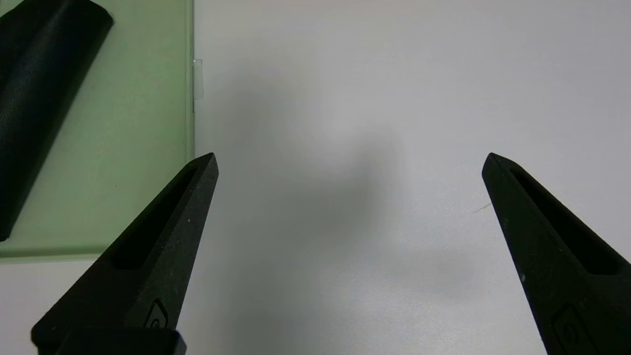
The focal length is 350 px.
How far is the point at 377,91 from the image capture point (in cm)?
24.7

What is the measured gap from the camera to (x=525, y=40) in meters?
0.244

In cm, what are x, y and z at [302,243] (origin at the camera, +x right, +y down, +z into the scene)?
(-0.9, 4.5, 23.6)

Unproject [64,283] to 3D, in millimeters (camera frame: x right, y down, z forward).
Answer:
(-178, 76, 245)

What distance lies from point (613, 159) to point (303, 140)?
0.688 ft

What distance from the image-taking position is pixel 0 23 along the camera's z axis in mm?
234

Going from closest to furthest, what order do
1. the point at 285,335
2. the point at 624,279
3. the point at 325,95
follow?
the point at 624,279, the point at 285,335, the point at 325,95

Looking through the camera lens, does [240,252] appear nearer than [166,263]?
No

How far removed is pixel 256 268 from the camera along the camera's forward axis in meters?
0.236

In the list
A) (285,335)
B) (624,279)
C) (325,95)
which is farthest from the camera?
(325,95)

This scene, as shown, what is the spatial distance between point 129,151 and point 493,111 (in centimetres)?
26.1

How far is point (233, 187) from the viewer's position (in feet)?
0.805

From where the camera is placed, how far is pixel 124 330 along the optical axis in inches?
2.16

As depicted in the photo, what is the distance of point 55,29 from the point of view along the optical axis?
9.04 inches

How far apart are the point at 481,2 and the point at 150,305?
11.16 inches

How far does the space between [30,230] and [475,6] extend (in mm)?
362

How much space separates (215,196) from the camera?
24.6 centimetres

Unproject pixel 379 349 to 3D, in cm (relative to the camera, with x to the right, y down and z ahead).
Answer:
(4.2, 11.2, 22.3)

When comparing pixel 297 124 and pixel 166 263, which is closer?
pixel 166 263

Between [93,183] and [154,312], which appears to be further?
[93,183]

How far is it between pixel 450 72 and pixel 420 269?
140 mm

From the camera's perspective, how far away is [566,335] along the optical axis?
7.1cm

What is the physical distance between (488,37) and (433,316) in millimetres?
199
